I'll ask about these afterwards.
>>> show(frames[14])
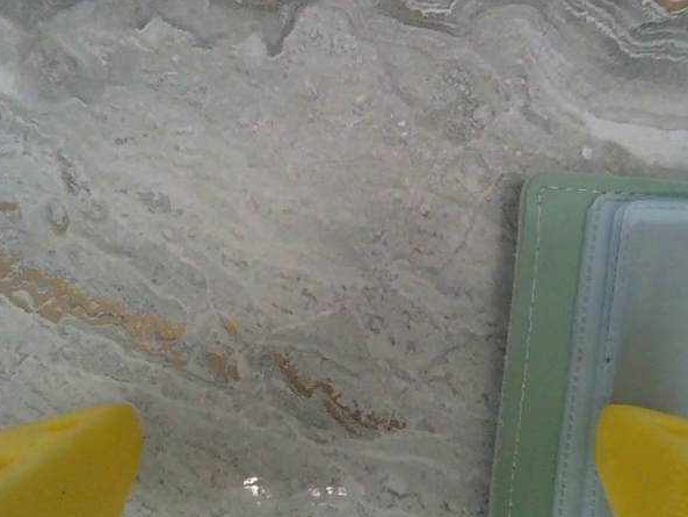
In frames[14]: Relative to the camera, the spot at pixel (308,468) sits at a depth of four inches.
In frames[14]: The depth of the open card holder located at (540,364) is four inches.
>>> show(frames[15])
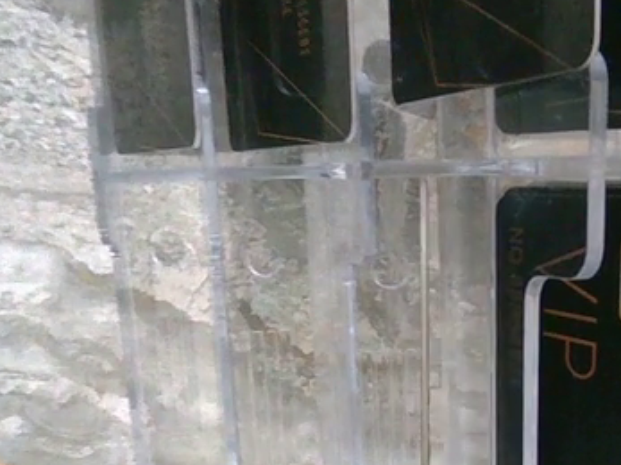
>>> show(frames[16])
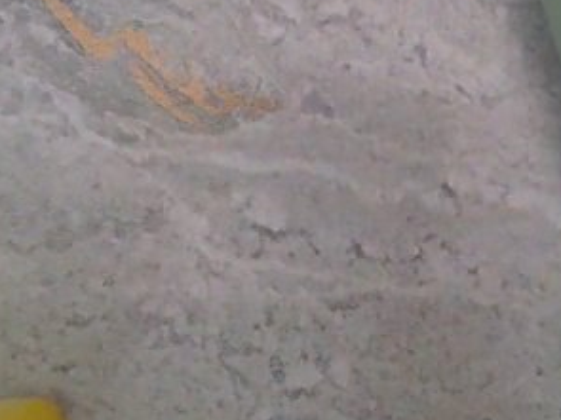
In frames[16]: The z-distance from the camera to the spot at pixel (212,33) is four inches.
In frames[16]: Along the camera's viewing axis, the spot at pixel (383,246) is four inches out.
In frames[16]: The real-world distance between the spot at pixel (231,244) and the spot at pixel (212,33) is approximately one inch.
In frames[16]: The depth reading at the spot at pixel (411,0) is four inches.
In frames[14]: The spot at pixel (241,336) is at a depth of four inches.
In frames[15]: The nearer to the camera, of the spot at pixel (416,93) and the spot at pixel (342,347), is the spot at pixel (416,93).
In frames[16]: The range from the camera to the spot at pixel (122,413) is four inches.
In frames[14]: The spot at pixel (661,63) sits four inches from the camera.
